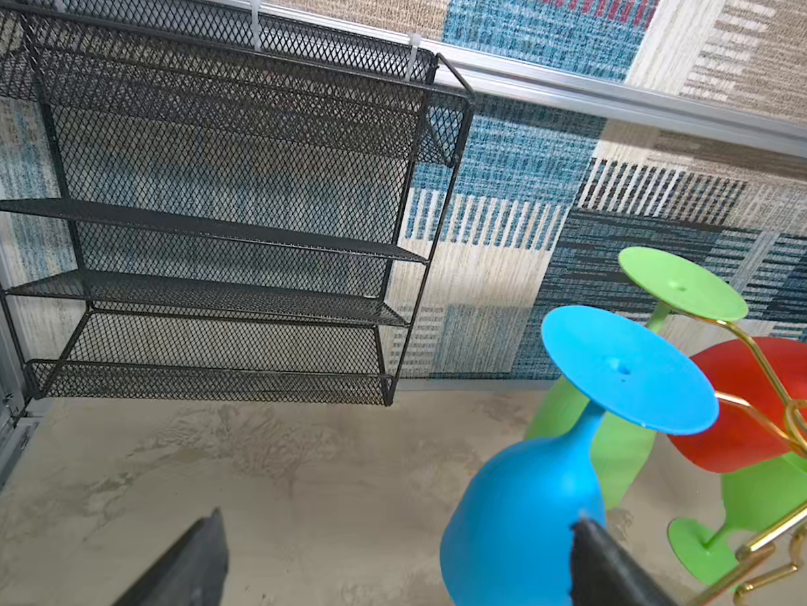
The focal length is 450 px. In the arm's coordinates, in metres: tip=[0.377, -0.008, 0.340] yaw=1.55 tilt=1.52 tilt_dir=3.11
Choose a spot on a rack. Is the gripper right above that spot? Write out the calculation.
Rack: at (269, 265)
Going straight down, the gripper lands: below the image
Gap right in the image ~ -0.114 m
Gap up in the image ~ 0.401 m
Image right, in the arm's axes = (cos(yaw), sin(yaw)) = (cos(1.55), sin(1.55)) = (0.021, 1.000)
Image up, in the arm's axes = (-sin(yaw), cos(yaw)) = (-1.000, 0.021)
Move = gap right * image right + gap up * image up = -0.114 * (0.021, 1.000) + 0.401 * (-1.000, 0.021) = (-0.403, -0.106) m
New position = tip + move = (0.377, -0.008) + (-0.403, -0.106) = (-0.026, -0.114) m
Length of the move = sqrt((-0.403)**2 + (-0.106)**2) = 0.417 m
Lined up (within 0.02 m)? 0.417 >= 0.02, so no
